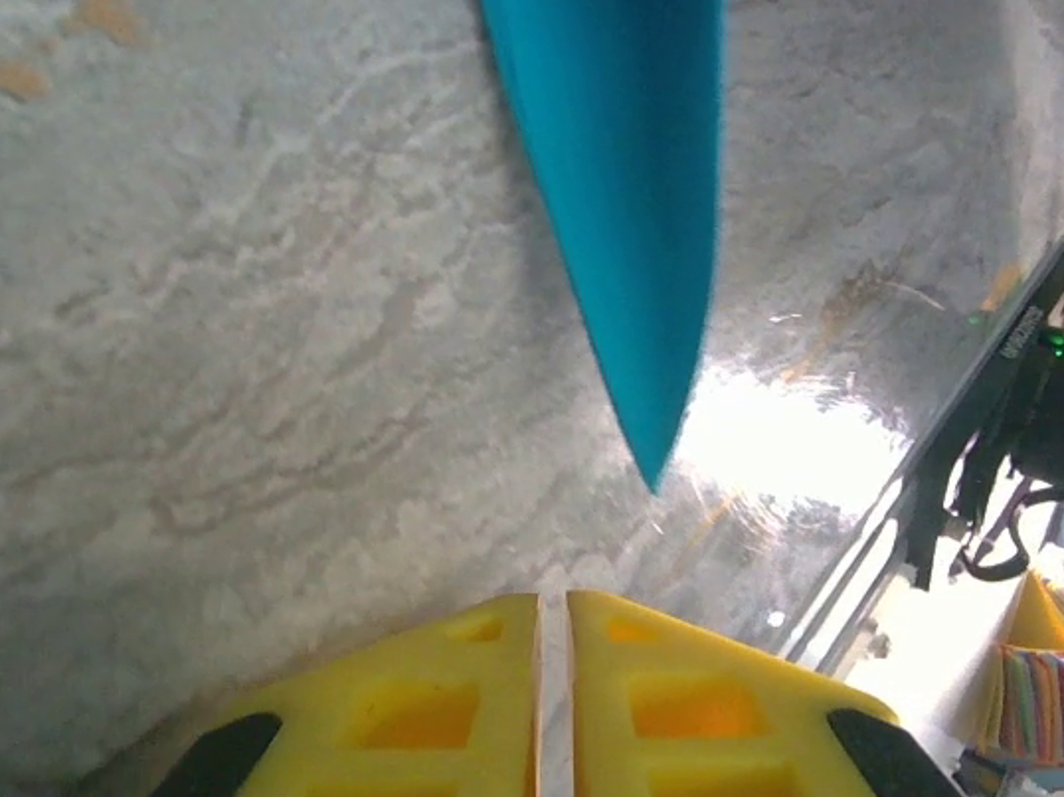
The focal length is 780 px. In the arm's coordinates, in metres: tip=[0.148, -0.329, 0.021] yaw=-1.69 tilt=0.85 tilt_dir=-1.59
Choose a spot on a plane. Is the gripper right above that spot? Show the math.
Plane: at (610, 127)
Spot straight below the gripper: (485, 594)
Gap right in the picture ~ 0.015 m
Gap up in the picture ~ 0.057 m
Picture right, in the arm's axes = (cos(yaw), sin(yaw)) = (cos(-1.69), sin(-1.69)) = (-0.119, -0.993)
Picture up, in the arm's axes = (-sin(yaw), cos(yaw)) = (0.993, -0.119)
Move = gap right * picture right + gap up * picture up = 0.015 * (-0.119, -0.993) + 0.057 * (0.993, -0.119) = (0.055, -0.022) m
Target = tip + move = (0.148, -0.329) + (0.055, -0.022) = (0.203, -0.351) m
Distance to move = sqrt(0.055**2 + (-0.022)**2) = 0.059 m
Lined up (within 0.02 m)? 0.059 >= 0.02, so no
